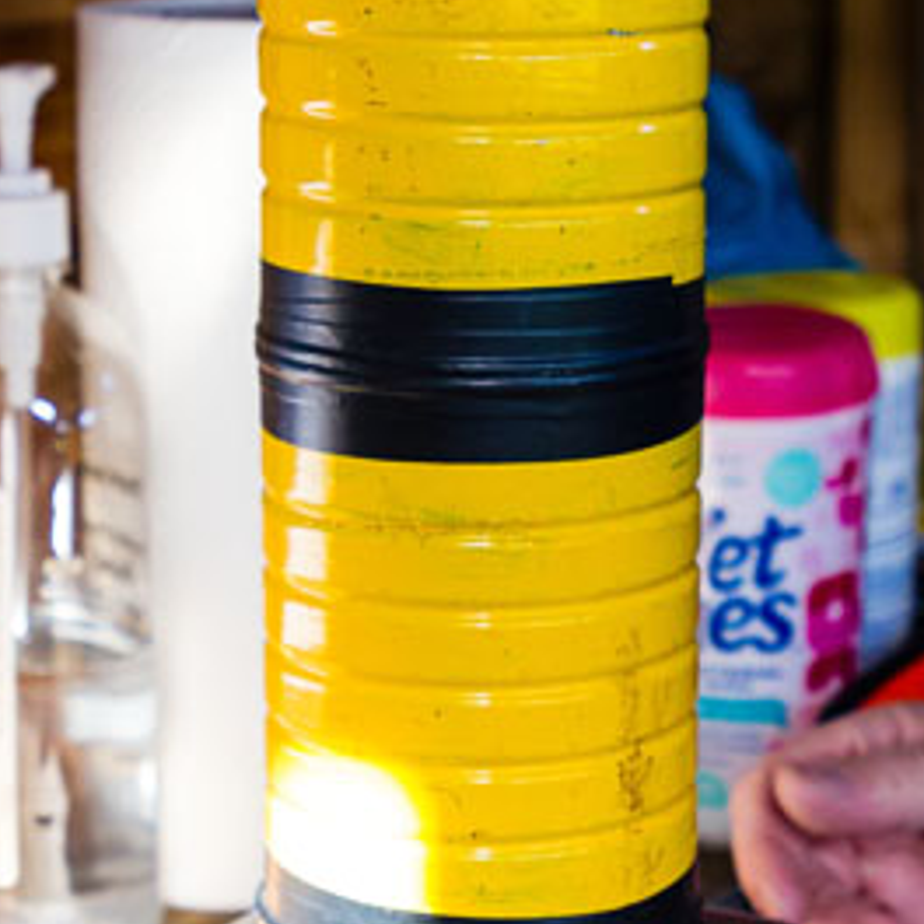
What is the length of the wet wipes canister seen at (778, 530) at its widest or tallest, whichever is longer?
0.6 ft
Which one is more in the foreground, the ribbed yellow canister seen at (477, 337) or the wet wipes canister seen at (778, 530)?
The ribbed yellow canister
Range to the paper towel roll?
4.0 ft
